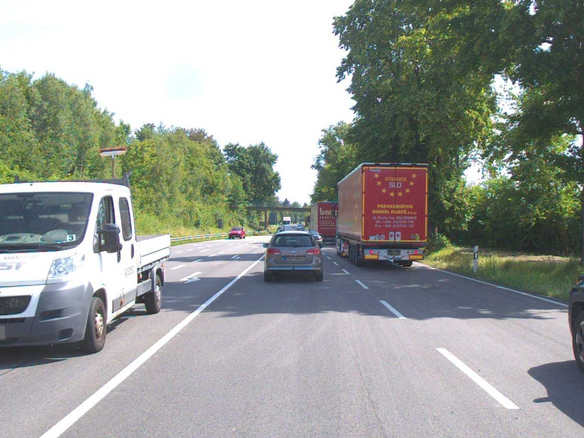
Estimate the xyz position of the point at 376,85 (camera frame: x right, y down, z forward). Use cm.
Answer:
(584, -882, 4698)

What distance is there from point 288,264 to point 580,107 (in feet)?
31.2

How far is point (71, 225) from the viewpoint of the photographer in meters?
9.09

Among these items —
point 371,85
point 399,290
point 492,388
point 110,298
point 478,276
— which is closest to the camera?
point 492,388

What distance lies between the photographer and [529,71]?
702 inches

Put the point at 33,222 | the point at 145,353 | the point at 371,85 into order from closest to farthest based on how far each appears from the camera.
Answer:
1. the point at 145,353
2. the point at 33,222
3. the point at 371,85

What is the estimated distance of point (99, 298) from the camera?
28.1ft

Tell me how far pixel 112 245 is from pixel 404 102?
111 ft

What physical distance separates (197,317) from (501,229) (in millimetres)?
33711

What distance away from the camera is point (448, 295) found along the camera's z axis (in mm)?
15978

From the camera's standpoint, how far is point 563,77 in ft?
58.9

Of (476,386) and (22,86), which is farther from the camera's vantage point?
(22,86)

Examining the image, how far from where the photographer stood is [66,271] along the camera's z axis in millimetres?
8282

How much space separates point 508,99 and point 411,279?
68.5 feet

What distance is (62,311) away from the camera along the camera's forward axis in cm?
786

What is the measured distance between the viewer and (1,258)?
8.18 m

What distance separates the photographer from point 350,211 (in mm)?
31522

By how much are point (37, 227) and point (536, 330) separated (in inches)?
301

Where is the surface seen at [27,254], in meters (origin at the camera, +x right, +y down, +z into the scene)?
(-3.16, 0.41, 8.20)

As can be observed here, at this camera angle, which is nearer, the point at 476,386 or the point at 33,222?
the point at 476,386

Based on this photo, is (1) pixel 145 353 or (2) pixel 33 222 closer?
(1) pixel 145 353

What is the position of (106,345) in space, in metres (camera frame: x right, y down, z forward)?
(-2.39, 1.56, 8.82)

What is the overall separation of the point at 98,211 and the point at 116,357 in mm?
1921
